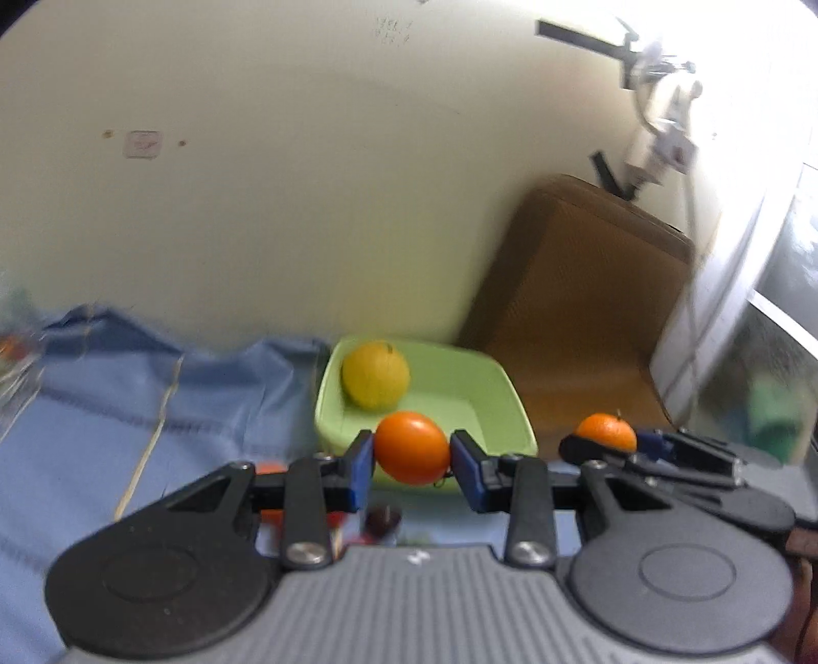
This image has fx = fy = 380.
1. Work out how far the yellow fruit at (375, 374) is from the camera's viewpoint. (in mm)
Maybe 337 mm.
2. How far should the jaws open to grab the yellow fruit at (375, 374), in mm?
Probably around 64 mm.
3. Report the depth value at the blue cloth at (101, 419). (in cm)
Roughly 24 cm.
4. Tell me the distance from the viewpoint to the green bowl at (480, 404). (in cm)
About 39 cm.
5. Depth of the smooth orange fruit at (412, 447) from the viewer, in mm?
About 140 mm from the camera.
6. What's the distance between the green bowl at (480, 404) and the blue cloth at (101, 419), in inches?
Around 15 in.
